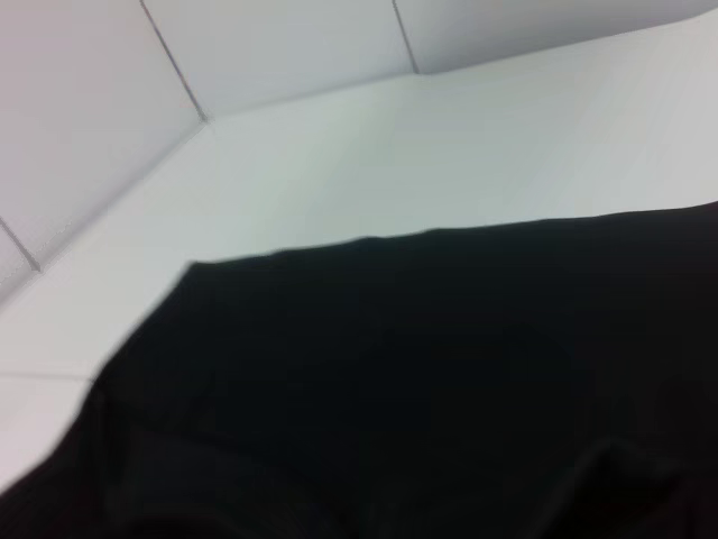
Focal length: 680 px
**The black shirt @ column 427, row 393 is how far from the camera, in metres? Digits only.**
0.448

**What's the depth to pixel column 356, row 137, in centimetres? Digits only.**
86.5

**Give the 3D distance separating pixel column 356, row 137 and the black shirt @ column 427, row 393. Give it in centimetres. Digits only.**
49.0

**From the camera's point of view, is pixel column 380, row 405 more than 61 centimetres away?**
no

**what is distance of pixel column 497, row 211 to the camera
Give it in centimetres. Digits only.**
60.0

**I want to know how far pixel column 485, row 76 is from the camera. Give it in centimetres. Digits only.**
87.2

